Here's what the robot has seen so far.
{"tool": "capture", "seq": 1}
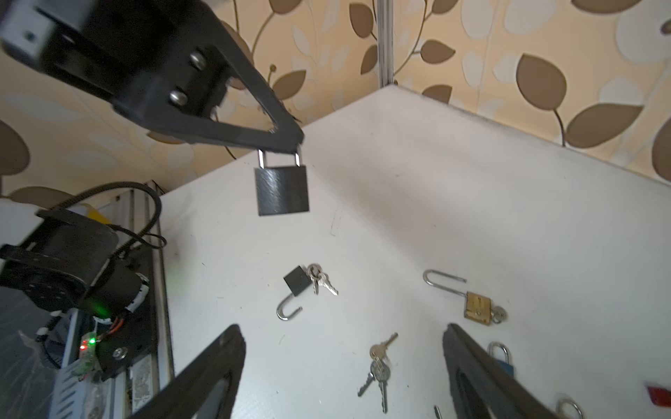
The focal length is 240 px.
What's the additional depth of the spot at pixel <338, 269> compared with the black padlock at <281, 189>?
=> Approximately 20.5 cm
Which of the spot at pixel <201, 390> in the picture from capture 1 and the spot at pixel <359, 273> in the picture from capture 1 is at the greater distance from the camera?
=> The spot at pixel <359, 273> in the picture from capture 1
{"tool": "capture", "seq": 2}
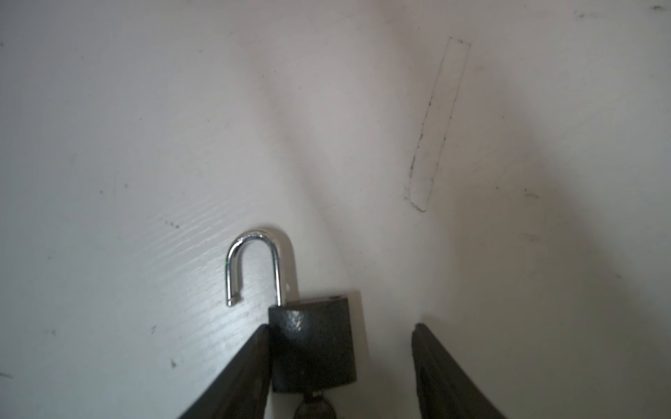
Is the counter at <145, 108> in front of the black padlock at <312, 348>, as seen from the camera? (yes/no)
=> No
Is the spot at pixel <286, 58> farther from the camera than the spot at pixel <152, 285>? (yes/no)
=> Yes
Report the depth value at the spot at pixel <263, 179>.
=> Approximately 11.1 cm
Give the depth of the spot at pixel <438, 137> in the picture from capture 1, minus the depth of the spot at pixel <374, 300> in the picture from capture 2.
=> 42.5 cm
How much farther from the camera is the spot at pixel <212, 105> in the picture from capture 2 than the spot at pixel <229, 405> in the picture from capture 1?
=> 3.5 cm
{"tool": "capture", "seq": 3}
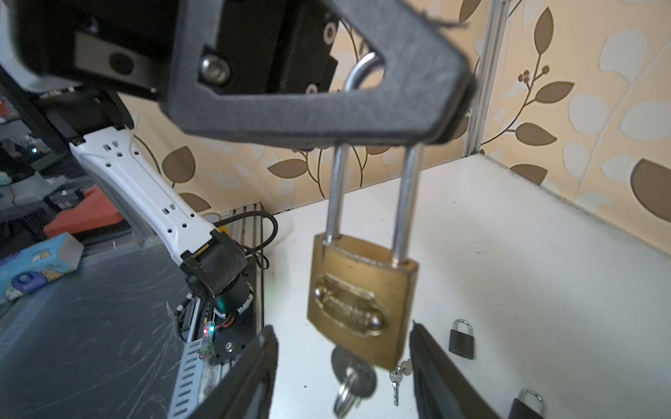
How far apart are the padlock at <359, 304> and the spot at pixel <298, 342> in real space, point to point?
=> Approximately 38.1 cm
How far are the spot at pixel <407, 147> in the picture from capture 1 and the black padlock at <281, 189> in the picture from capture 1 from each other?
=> Approximately 43.0 cm
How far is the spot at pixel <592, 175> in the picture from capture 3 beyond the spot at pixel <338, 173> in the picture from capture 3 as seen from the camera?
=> Approximately 44.8 cm
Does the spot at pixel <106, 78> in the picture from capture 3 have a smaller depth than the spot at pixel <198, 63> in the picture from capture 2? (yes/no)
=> Yes
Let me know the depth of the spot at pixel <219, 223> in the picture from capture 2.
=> Approximately 10.7 cm
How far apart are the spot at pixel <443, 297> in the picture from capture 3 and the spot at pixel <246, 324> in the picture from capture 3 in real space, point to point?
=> Approximately 34.3 cm
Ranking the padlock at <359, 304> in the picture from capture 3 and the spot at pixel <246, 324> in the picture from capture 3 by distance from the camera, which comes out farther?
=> The spot at pixel <246, 324> in the picture from capture 3
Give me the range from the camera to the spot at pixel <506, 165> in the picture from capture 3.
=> Approximately 71.6 cm
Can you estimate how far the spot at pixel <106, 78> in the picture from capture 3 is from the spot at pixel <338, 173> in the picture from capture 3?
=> Approximately 7.6 cm
